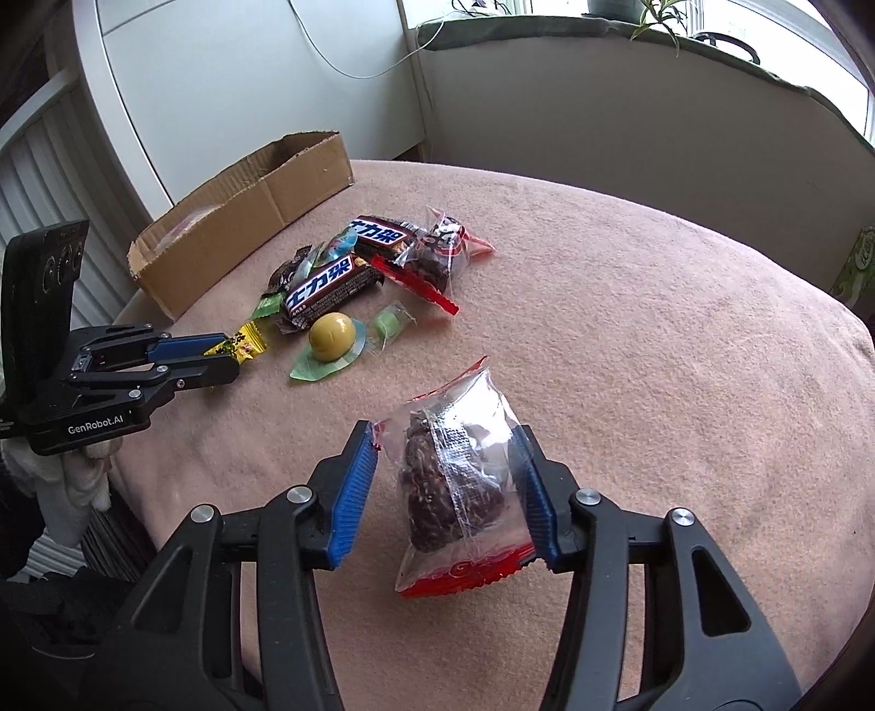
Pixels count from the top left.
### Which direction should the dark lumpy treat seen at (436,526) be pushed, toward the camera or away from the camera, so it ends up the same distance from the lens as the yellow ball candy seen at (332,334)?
away from the camera

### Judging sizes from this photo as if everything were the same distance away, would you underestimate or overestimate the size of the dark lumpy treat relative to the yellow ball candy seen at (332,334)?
overestimate

